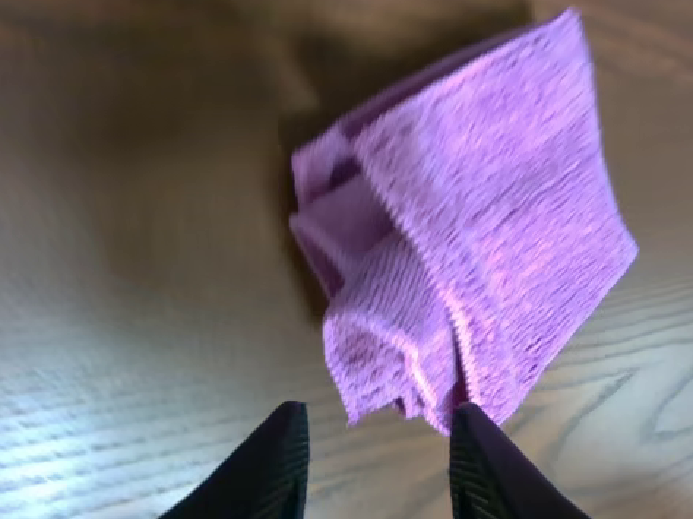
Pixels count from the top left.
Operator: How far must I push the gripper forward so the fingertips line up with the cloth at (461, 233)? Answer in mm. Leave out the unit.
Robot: 69
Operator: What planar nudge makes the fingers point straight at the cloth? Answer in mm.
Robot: right: 28, then up: 12
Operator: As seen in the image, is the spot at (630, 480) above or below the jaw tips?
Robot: below
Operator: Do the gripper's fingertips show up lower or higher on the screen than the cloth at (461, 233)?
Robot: lower
